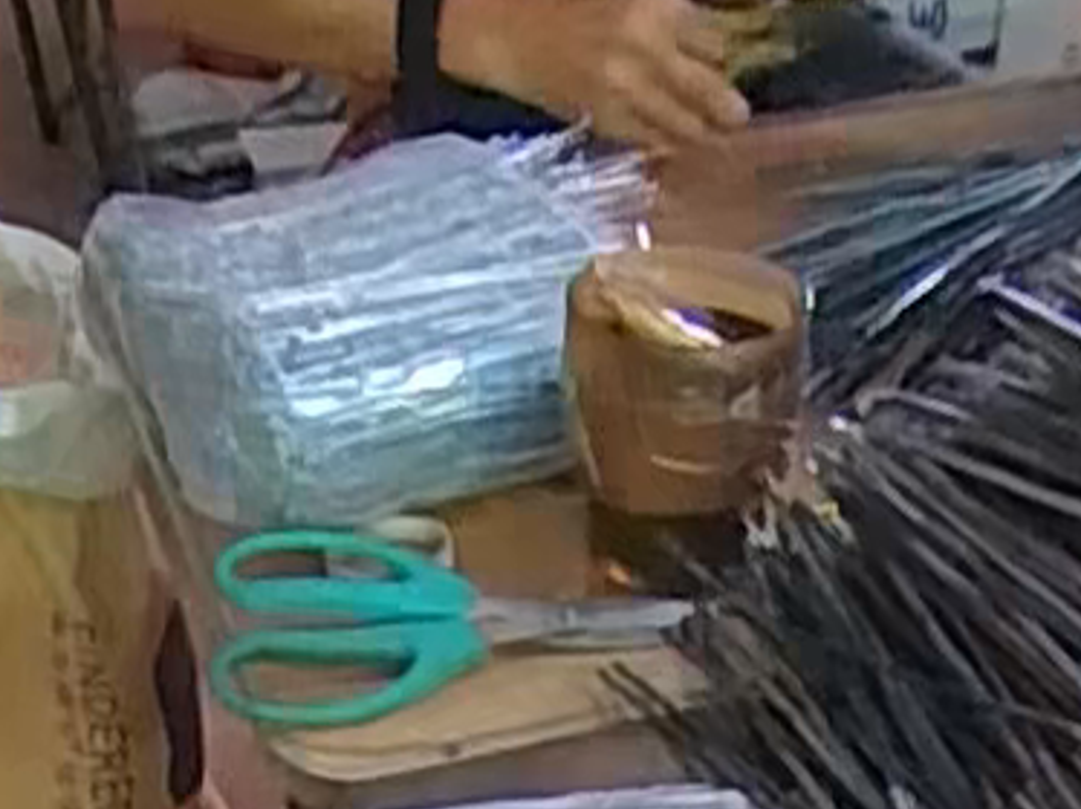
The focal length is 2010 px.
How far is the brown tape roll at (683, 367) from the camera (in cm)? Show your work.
Edges: (683, 248), (683, 519)
True span ≈ 9.8 cm
Apparent span = 519 − 248 = 271 px
Depth = focal length × true span ÷ apparent span = 2010 × 9.8 ÷ 271 = 72.7 cm
